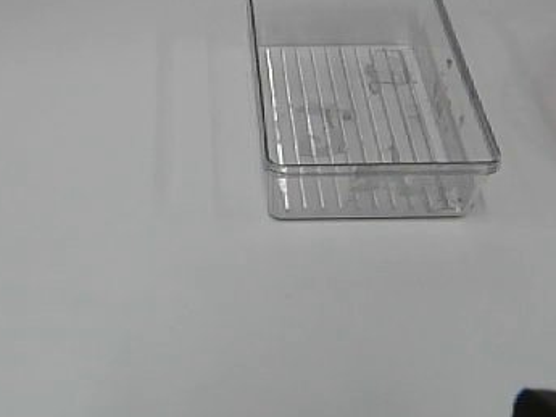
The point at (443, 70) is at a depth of 54.2 centimeters.
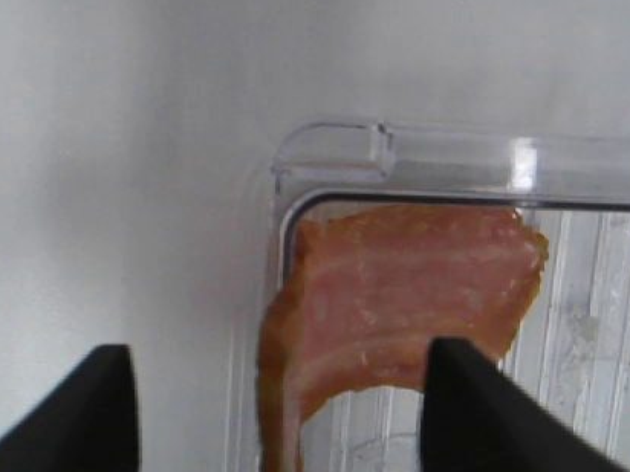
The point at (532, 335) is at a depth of 20.6 centimeters.
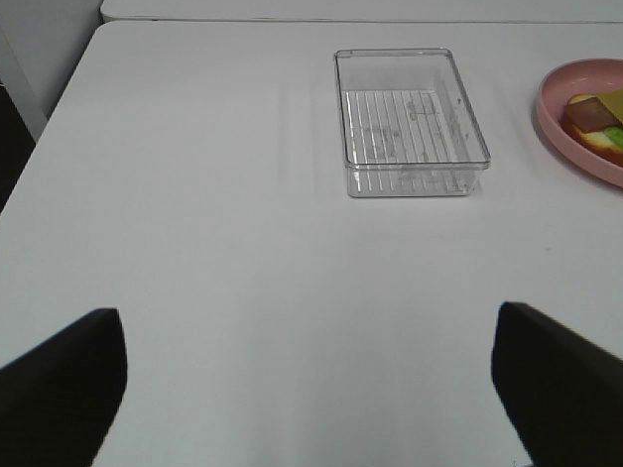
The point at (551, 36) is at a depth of 66.3 centimeters.
